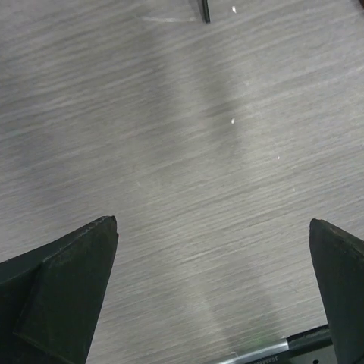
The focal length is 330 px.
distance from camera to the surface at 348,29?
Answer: 8.4 in.
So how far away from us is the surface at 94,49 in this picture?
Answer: 8.8 in.
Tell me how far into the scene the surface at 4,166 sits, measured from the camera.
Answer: 9.9 in.
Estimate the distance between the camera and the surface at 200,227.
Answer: 10.5 in.
